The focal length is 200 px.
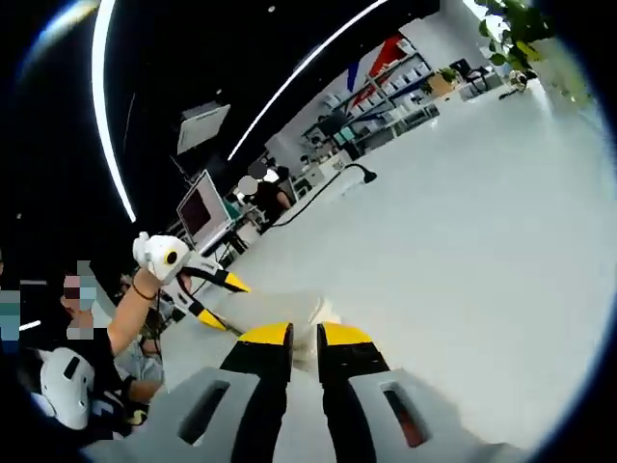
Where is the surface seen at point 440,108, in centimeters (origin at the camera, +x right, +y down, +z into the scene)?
(167.3, -152.1, 178.7)

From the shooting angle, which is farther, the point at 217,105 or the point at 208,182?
the point at 217,105

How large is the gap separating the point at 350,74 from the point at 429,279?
560.9 cm

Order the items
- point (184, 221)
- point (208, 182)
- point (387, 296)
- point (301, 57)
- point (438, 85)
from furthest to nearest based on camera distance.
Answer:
point (301, 57) → point (438, 85) → point (184, 221) → point (208, 182) → point (387, 296)

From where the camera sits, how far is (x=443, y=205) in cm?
15.0

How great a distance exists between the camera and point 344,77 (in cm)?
406.1

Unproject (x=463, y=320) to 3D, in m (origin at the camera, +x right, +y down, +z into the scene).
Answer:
(0.072, 0.041, 0.065)

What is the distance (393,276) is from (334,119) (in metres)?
4.26

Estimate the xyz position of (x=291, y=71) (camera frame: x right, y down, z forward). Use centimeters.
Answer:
(-28.3, -312.0, 311.0)

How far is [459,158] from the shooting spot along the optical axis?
7.75 inches

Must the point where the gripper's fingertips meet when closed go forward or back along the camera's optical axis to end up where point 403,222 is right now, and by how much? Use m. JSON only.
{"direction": "forward", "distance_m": 0.049}

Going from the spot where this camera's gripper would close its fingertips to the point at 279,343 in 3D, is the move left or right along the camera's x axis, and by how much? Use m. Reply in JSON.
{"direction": "left", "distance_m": 0.024}

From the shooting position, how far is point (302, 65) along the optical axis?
2.86 metres

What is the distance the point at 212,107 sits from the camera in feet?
8.38

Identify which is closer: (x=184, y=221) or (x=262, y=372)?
(x=262, y=372)

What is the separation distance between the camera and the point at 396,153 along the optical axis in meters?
0.45

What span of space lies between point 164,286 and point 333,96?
546.7cm

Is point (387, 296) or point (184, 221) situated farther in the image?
point (184, 221)

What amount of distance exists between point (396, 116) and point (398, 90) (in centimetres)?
178.8

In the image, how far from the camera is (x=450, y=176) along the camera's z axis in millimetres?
181

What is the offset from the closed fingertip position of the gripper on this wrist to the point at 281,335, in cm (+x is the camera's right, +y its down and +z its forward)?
(-2.4, -0.3, -3.6)

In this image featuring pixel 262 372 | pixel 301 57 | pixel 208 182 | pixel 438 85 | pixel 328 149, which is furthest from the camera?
pixel 328 149

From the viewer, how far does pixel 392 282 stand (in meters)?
0.12

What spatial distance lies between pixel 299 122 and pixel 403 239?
19.225ft

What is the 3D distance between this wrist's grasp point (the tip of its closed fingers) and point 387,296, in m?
0.04

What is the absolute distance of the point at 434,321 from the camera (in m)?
0.08

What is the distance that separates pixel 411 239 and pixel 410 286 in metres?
0.05
